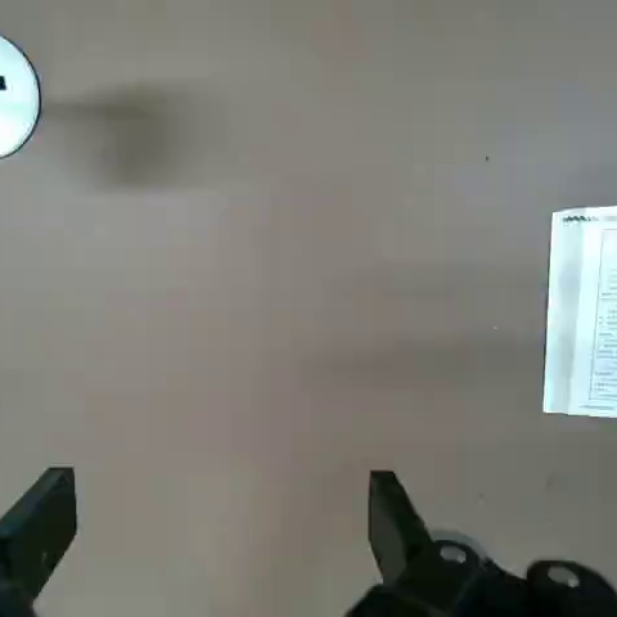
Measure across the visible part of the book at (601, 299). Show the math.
Actual size ≈ 24.8 cm
Opposite edges: (601, 207), (601, 417)
Size in the image = 417 − 207 = 210 px
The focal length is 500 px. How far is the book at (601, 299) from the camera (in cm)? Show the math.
Distance from the camera = focal length × actual size / size in the image = 500 × 24.8 / 210 = 59.0 cm
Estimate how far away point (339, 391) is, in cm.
60.5
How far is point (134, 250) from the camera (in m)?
0.589
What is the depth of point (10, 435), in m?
0.634
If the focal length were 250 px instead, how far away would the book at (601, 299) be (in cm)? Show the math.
Distance from the camera = focal length × actual size / size in the image = 250 × 24.8 / 210 = 29.5 cm
